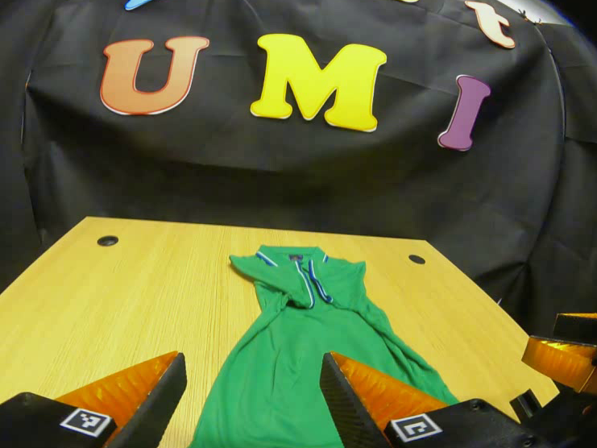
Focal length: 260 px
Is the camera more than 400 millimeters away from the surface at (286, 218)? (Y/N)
Y
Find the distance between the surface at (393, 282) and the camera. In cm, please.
56.9 centimeters
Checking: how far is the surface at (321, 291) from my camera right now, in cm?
46.5 centimeters
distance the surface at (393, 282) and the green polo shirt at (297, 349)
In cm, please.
33.3 centimeters
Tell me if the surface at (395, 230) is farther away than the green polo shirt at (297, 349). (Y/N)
Y
